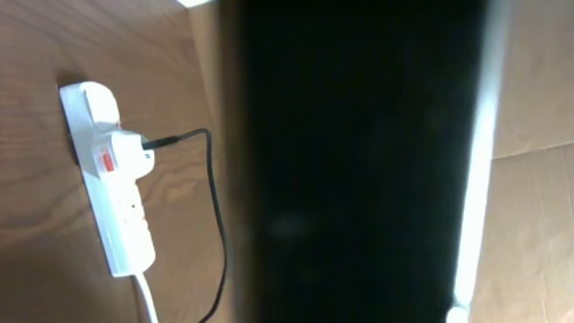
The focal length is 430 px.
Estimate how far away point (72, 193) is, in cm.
41.8
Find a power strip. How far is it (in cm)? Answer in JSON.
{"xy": [116, 162], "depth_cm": 41.9}
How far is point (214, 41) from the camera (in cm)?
83.6
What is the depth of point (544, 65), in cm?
77.4
